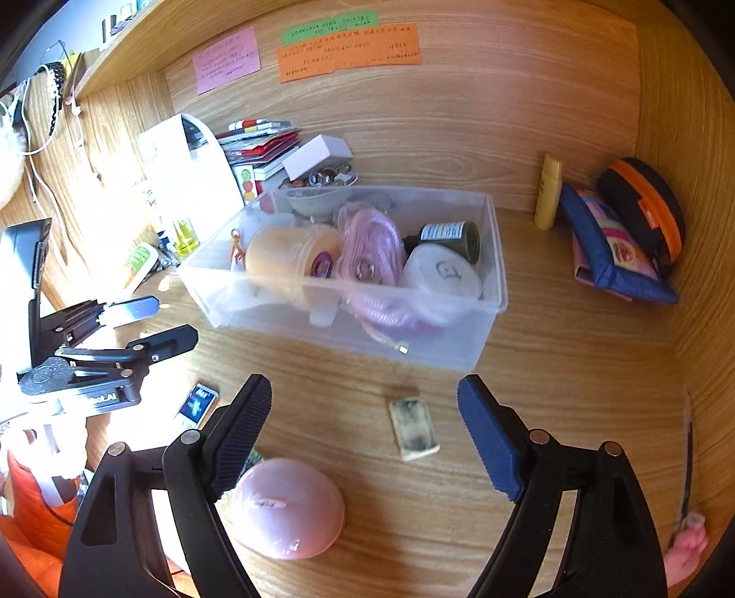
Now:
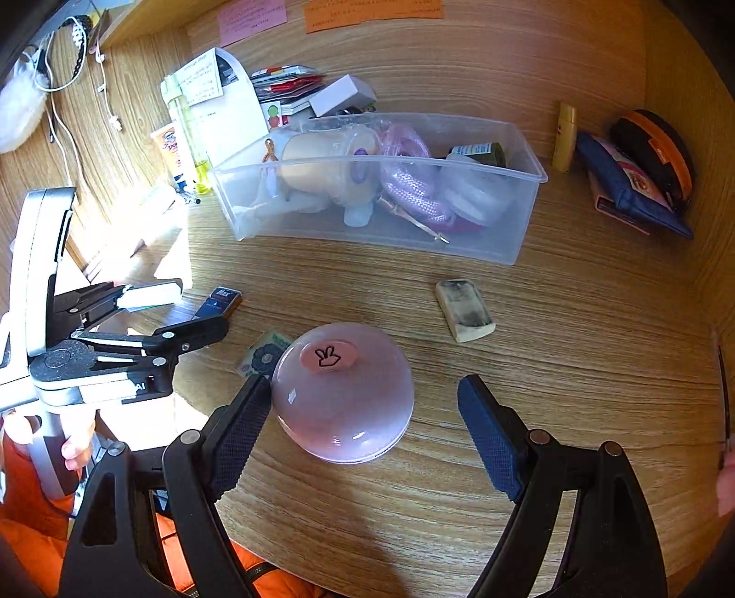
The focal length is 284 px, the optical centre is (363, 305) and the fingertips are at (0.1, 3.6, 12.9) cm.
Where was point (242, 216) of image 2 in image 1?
[215, 306]
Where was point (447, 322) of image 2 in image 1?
[396, 439]
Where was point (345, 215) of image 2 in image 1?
[311, 315]
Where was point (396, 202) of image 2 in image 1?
[357, 312]
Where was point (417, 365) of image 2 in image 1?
[365, 480]
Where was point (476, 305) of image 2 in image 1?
[422, 429]
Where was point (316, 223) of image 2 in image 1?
[283, 319]
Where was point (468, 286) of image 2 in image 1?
[418, 407]
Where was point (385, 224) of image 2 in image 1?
[348, 327]
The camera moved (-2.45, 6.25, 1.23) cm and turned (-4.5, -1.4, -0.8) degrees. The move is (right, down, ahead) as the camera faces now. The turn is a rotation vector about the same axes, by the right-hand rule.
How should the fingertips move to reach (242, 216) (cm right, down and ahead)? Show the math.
In image 1: (215, 306)
Lens distortion: too large to triangulate
Depth ≈ 23.4 cm
Right of the camera ≈ -11.0 cm
Down from the camera ≈ -8.1 cm
From the fingertips = (right, down, depth) - fingertips = (-11.0, -8.1, 23.4) - (0.1, 3.6, 12.9) = (-11.1, -11.7, 10.5) cm
Would closing now pinch that exact spot? no
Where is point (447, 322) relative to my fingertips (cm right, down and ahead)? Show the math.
In image 1: (396, 439)
Lens distortion: too large to triangulate
Depth ≈ 16.0 cm
Right of the camera ≈ 4.9 cm
Down from the camera ≈ 1.0 cm
From the fingertips = (right, down, depth) - fingertips = (4.9, 1.0, 16.0) - (0.1, 3.6, 12.9) = (4.8, -2.6, 3.1) cm
Would closing now pinch that exact spot? no
